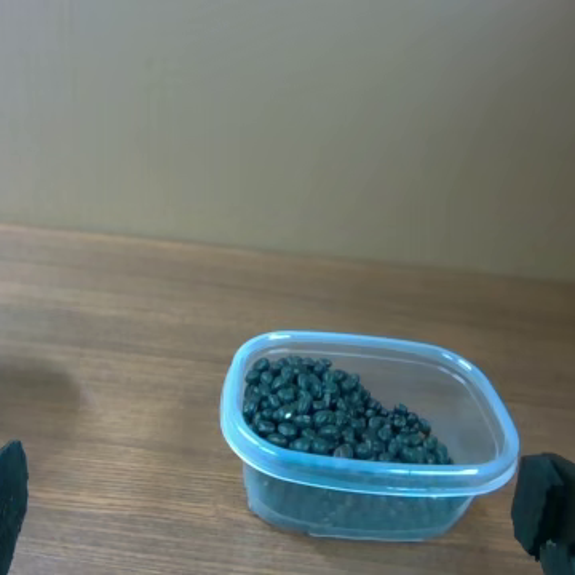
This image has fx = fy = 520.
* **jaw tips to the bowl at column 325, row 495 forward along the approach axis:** 122 mm
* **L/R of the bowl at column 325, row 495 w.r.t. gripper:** Right
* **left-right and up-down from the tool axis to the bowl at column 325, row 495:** Right: 22 mm; down: 133 mm
